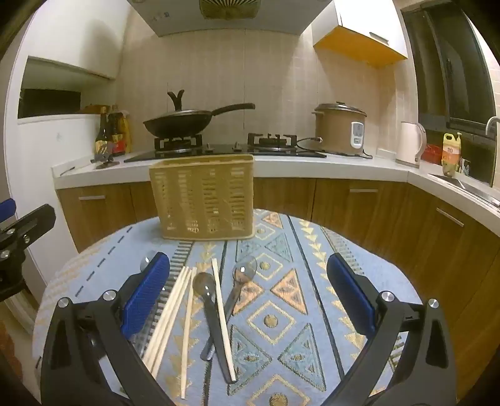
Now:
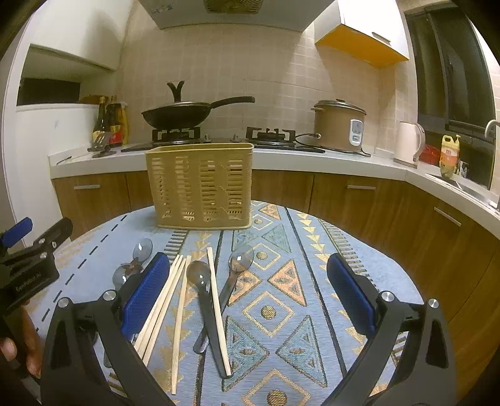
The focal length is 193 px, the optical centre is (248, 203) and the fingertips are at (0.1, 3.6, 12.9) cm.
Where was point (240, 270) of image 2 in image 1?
[244, 280]
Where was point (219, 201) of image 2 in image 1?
[222, 213]
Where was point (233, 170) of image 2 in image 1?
[235, 182]
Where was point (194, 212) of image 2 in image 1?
[198, 224]
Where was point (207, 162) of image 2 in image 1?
[209, 175]
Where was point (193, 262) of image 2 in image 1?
[199, 273]
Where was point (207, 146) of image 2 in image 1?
[209, 159]
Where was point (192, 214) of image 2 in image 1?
[196, 225]
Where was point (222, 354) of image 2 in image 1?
[227, 359]
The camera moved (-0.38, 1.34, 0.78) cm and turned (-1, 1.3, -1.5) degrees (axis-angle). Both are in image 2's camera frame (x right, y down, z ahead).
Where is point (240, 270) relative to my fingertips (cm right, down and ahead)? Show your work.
Match in image 1: (244, 280)
Lens distortion: small
Without the rotation = (244, 280) rotated by (1, -1.3, 1.5) degrees = (238, 276)
Disparity in y = 276 - 270 = 6 px, too small to triangulate
Depth by eye ~ 24.6 cm
Right of the camera ~ -1.1 cm
Down from the camera ~ 8.9 cm
From the fingertips = (right, down, depth) - fingertips = (-1.1, 8.9, 24.6) - (0.1, 3.6, 12.9) = (-1.2, 5.3, 11.7) cm
Is that point where the fingertips would close? no
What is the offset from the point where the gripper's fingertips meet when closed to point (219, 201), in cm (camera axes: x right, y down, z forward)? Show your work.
Match in image 1: (222, 213)
Lens distortion: small
Without the rotation = (222, 213) rotated by (1, -1.3, 1.5) degrees = (217, 209)
Disparity in y = 209 - 201 = 8 px, too small to triangulate
Depth by eye ~ 31.7 cm
Right of the camera = (x - centre x) * depth / focal length = (219 - 248) * 31.7 / 193 = -4.8 cm
Down from the camera = (y - centre y) * depth / focal length = (201 - 203) * 31.7 / 193 = -0.3 cm
From the fingertips = (right, down, depth) - fingertips = (-4.8, -0.3, 31.7) - (0.1, 3.6, 12.9) = (-4.9, -3.9, 18.8) cm
Is that point where the fingertips would close? no
